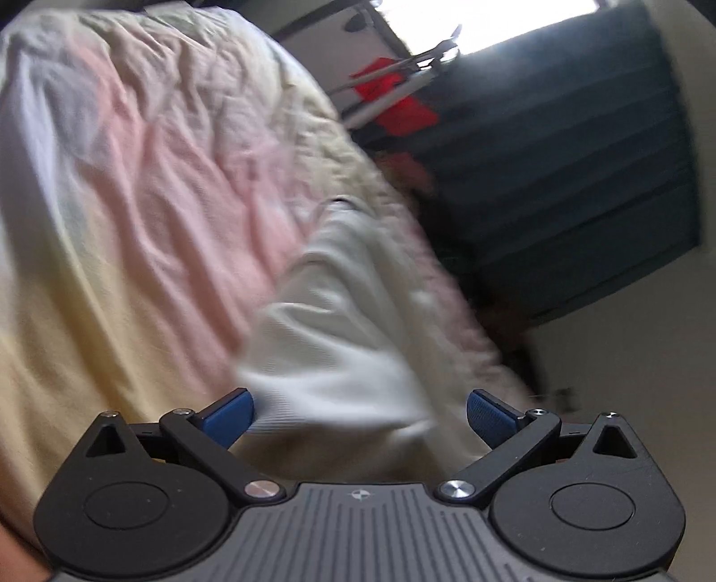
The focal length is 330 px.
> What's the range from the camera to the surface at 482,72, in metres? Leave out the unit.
1.285
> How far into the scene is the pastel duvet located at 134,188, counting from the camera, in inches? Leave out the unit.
7.0
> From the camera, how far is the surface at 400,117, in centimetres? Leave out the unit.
119.7
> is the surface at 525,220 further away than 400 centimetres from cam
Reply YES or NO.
NO
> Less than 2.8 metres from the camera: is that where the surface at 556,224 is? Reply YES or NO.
YES
